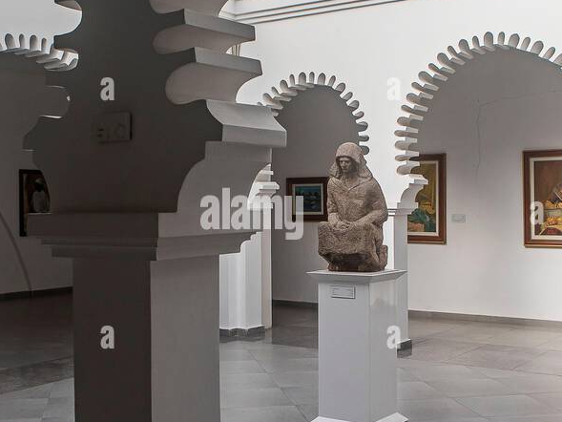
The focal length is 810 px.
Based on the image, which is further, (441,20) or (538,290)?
(538,290)

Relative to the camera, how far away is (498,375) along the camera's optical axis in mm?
9133

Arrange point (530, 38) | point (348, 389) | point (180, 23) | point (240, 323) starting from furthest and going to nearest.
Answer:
1. point (240, 323)
2. point (530, 38)
3. point (348, 389)
4. point (180, 23)

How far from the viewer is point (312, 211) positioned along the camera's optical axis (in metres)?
15.3

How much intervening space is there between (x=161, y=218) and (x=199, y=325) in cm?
46

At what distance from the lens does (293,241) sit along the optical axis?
1552 cm

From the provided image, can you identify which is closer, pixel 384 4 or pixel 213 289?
pixel 213 289

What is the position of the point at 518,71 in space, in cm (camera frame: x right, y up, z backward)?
(373, 218, -1300)

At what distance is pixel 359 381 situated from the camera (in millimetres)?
6806

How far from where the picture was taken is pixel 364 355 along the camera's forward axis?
6781 mm

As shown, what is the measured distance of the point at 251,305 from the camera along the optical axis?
473 inches

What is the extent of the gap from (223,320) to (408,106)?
4.26 metres

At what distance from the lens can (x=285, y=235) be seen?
15630 mm

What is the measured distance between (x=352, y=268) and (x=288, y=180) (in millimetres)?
8332

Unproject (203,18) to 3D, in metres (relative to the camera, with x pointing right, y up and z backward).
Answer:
(-0.23, 0.58, -2.46)

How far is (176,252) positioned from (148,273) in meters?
0.11

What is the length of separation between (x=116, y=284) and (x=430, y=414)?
5.46 meters

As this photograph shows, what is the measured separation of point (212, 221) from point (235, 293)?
944cm

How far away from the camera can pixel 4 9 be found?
893 cm

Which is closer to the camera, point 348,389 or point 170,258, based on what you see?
point 170,258

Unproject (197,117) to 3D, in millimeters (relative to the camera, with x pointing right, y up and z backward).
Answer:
(-249, 272, -2386)

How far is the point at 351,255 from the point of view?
7.12m

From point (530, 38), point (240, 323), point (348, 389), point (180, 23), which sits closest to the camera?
point (180, 23)
